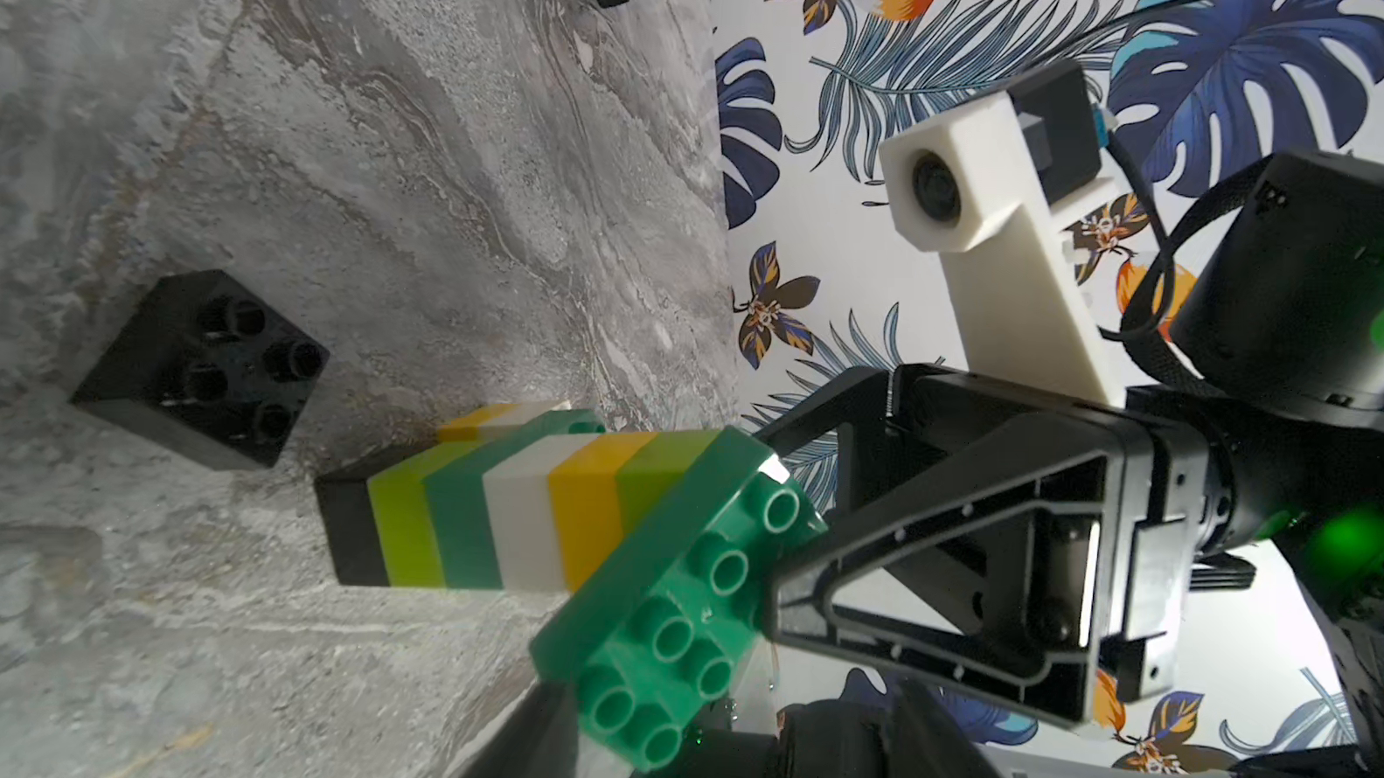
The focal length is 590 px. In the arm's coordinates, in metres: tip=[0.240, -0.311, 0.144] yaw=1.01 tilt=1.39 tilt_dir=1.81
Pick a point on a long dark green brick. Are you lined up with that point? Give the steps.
Long dark green brick: at (679, 605)
Going straight down, the gripper lands at: (140, 685)
Error right in the image ≈ 0.015 m
Error up in the image ≈ 0.015 m
Image right, in the arm's axes = (cos(yaw), sin(yaw)) = (cos(1.01), sin(1.01)) = (0.532, 0.847)
Image up, in the arm's axes = (-sin(yaw), cos(yaw)) = (-0.847, 0.532)
Move = error right × image right + error up × image up = 0.015 × (0.532, 0.847) + 0.015 × (-0.847, 0.532) = (-0.005, 0.021) m
Goal = tip + move = (0.240, -0.311) + (-0.005, 0.021) = (0.235, -0.290) m
Distance to move = √((-0.005)² + 0.021²) = 0.022 m
Lined up (within 0.02 m)? 0.022 ≥ 0.02, so no
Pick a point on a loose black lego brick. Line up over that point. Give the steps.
Loose black lego brick: at (202, 369)
Going straight down, the gripper lands at: (140, 685)
Error right in the image ≈ -0.018 m (measured parallel to the ground, though from here the point appears right of the landing spot)
Error up in the image ≈ 0.061 m
Image right, in the arm's axes = (cos(yaw), sin(yaw)) = (cos(1.01), sin(1.01)) = (0.532, 0.847)
Image up, in the arm's axes = (-sin(yaw), cos(yaw)) = (-0.847, 0.532)
Move = error right × image right + error up × image up = -0.018 × (0.532, 0.847) + 0.061 × (-0.847, 0.532) = (-0.061, 0.017) m
Goal = tip + move = (0.240, -0.311) + (-0.061, 0.017) = (0.179, -0.294) m
Distance to move = √((-0.061)² + 0.017²) = 0.063 m
Lined up already (within 0.02 m)? 0.063 ≥ 0.02, so no
